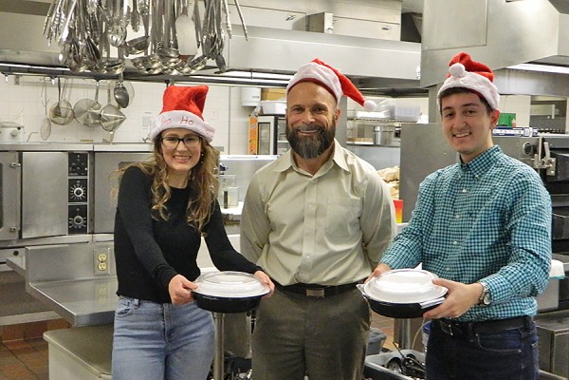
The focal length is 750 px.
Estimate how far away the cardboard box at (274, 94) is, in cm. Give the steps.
Endpoints: (260, 94), (285, 94)
Actual size ≈ 32.6 cm
Apparent size = 285 − 260 = 25 px
Depth = focal length × actual size ÷ apparent size = 750 × 32.6 ÷ 25 = 978.0 cm
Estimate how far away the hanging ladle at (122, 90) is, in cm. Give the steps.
Endpoints: (118, 75), (128, 105)
Actual size ≈ 26.7 cm
Apparent size = √((128 − 118)² + (105 − 75)²) = 32 px
Depth = focal length × actual size ÷ apparent size = 750 × 26.7 ÷ 32 = 625.8 cm
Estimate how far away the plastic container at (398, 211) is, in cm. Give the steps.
Endpoints: (397, 199), (401, 222)
Actual size ≈ 14.8 cm
Apparent size = √((401 − 397)² + (222 − 199)²) = 23 px
Depth = focal length × actual size ÷ apparent size = 750 × 14.8 ÷ 23 = 482.6 cm
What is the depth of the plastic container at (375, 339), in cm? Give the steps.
Endpoints: (376, 327), (372, 355)
Actual size ≈ 15.1 cm
Apparent size = √((376 − 372)² + (355 − 327)²) = 28 px
Depth = focal length × actual size ÷ apparent size = 750 × 15.1 ÷ 28 = 404.5 cm
